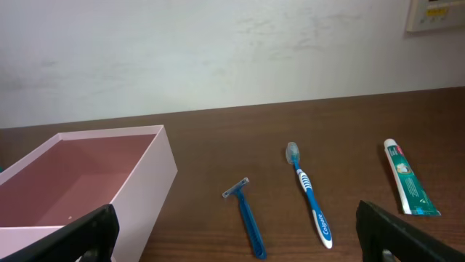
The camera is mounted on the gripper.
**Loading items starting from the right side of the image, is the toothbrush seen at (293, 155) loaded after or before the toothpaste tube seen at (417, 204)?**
after

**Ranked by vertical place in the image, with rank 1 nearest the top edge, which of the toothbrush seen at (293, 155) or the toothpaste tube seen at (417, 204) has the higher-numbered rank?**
the toothpaste tube

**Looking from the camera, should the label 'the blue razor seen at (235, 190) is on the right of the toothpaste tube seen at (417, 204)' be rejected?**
yes

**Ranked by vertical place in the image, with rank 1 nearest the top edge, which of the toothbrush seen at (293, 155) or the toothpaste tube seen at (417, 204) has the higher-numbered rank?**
the toothpaste tube

